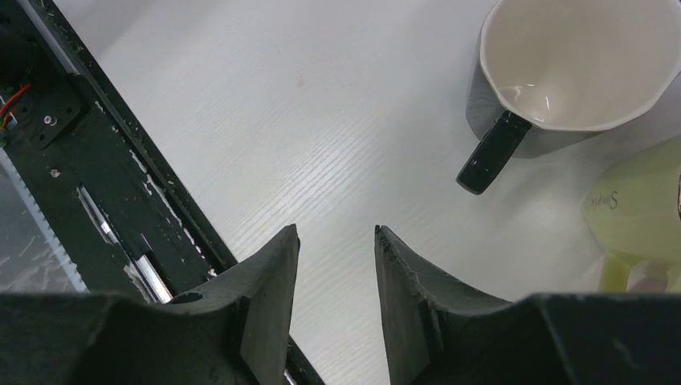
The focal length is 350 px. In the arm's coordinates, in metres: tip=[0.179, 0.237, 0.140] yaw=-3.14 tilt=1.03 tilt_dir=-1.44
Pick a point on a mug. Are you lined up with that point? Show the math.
Mug: pixel (577, 63)
Spot straight below the gripper: (371, 235)
Offset right in the image ≈ 0.135 m
Offset up in the image ≈ 0.104 m
Image right, in the arm's axes = (cos(yaw), sin(yaw)) = (cos(-3.14), sin(-3.14)) = (-1.000, -0.002)
Image up, in the arm's axes = (-sin(yaw), cos(yaw)) = (0.002, -1.000)
Move = offset right × image right + offset up × image up = 0.135 × (-1.000, -0.002) + 0.104 × (0.002, -1.000) = (-0.135, -0.104) m
New position = tip + move = (0.179, 0.237) + (-0.135, -0.104) = (0.044, 0.133) m
Length of the move = √((-0.135)² + (-0.104)²) = 0.170 m
Lined up (within 0.02 m)? 0.170 ≥ 0.02, so no
